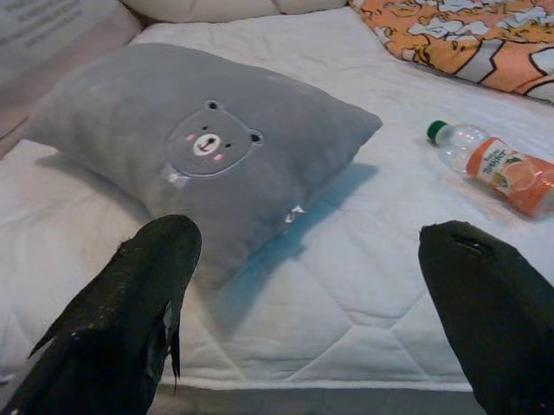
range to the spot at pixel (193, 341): 34cm.
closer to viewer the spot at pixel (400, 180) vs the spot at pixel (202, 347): The spot at pixel (202, 347).
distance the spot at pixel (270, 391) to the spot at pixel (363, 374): 9cm.
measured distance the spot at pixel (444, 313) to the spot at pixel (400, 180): 39cm.
